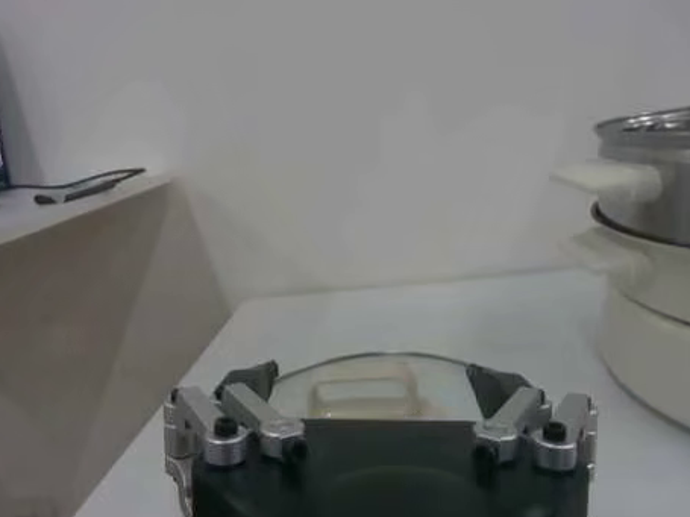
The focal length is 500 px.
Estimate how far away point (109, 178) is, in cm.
62.9
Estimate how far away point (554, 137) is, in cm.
66.5
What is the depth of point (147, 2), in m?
0.67
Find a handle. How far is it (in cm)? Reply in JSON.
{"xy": [619, 181], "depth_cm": 34.6}
